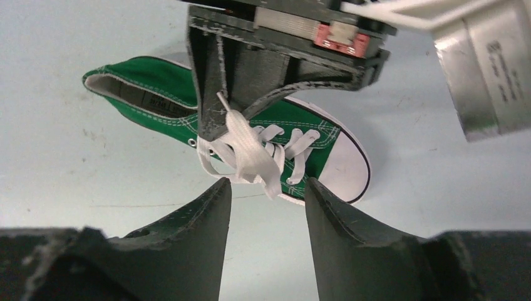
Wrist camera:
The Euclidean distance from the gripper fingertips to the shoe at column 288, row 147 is 9 centimeters.
